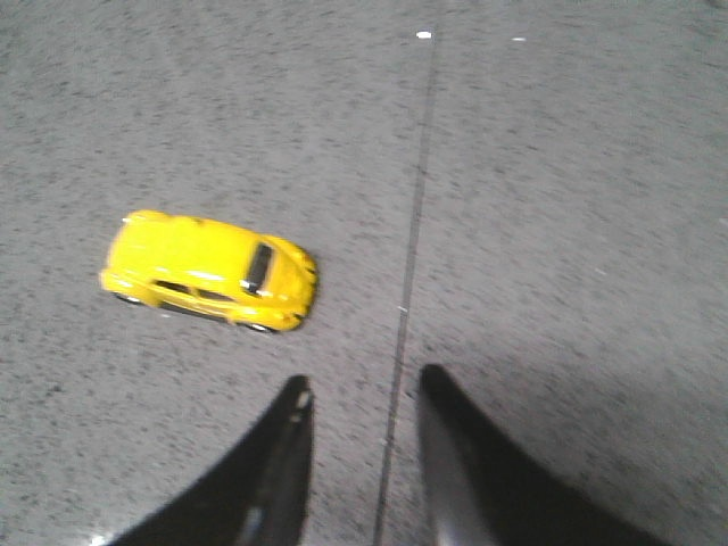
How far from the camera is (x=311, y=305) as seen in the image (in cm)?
29.1

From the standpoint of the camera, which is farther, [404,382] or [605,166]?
[605,166]

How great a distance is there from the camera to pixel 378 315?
0.286 m

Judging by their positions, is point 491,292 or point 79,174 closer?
point 491,292

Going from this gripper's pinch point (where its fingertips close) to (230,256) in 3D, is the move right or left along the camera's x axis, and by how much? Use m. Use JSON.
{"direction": "left", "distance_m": 0.064}

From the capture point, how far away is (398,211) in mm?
310

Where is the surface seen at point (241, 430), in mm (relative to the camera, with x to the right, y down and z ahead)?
(-56, 81, 267)

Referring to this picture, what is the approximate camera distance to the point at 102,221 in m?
0.321

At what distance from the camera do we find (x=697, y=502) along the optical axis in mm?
241

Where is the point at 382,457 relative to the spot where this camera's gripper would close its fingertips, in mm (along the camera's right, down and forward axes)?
(7, 59, 141)

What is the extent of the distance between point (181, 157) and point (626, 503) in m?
0.291

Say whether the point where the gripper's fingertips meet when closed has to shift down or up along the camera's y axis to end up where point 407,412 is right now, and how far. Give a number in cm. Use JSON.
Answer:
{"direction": "down", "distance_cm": 4.0}

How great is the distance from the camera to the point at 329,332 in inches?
11.18

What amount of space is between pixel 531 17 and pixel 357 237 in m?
0.191

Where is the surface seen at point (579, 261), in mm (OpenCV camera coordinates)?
(113, 1, 290)

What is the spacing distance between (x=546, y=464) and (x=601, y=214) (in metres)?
0.133

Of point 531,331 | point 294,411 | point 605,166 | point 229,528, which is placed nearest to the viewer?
point 229,528

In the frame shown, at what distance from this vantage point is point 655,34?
0.350 metres

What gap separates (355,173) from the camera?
32.2 cm

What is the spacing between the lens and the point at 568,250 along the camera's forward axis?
0.293 meters

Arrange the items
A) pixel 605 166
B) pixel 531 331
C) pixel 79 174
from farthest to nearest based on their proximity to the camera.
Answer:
pixel 79 174, pixel 605 166, pixel 531 331

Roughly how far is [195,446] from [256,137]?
0.583 feet

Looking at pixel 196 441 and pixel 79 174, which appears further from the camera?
pixel 79 174

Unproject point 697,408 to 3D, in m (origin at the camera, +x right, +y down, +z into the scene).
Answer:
(0.153, 0.068, 0.256)

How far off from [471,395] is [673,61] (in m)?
0.240

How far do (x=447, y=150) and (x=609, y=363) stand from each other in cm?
14.3

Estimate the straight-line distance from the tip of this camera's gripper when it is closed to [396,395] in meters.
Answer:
0.156
